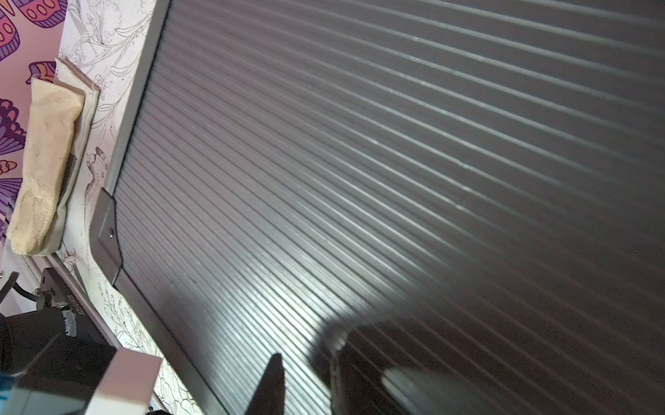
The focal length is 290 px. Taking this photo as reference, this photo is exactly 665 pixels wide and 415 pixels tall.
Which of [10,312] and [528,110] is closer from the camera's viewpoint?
[528,110]

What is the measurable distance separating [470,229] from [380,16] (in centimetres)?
6.7

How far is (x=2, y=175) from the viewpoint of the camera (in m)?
0.48

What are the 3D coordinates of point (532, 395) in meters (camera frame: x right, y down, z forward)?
(0.048, 0.043, 0.077)

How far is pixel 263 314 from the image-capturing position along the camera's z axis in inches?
4.45

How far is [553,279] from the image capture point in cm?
7.5

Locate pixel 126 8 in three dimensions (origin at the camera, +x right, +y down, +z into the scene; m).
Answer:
(-0.252, -0.227, 0.333)

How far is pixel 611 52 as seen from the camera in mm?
71

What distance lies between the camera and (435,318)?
85mm

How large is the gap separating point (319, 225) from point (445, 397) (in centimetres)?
5.9

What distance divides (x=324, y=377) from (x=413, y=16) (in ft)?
0.37

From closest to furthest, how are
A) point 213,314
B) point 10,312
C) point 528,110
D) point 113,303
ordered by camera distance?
point 528,110 < point 213,314 < point 113,303 < point 10,312

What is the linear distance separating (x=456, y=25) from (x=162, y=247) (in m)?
0.15

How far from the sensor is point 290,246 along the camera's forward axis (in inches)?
4.25

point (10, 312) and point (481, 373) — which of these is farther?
point (10, 312)

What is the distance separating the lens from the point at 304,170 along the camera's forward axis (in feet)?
0.35

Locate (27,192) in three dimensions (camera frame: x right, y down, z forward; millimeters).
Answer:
(-463, -21, 404)

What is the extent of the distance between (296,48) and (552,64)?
7.8 cm

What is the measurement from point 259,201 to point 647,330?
0.11 m

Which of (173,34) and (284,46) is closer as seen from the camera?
(284,46)

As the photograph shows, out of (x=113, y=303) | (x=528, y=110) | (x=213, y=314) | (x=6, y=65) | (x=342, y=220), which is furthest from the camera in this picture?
(x=6, y=65)

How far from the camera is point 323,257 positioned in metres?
0.10

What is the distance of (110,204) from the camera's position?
0.16 m
